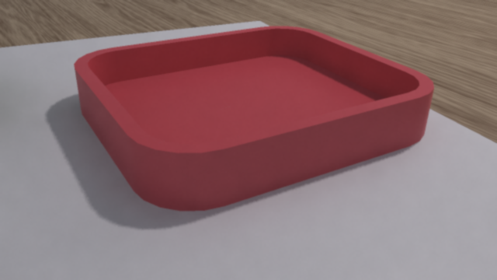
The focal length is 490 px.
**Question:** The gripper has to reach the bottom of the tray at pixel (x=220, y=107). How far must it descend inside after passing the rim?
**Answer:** 0.020 m.

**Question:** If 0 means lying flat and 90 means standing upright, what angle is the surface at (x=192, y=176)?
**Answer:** 90°.

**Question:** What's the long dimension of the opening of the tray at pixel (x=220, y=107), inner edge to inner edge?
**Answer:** 0.151 m.

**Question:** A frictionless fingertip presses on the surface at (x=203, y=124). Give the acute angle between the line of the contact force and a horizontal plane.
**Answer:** 90°.

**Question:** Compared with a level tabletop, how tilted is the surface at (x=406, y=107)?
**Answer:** 90°.

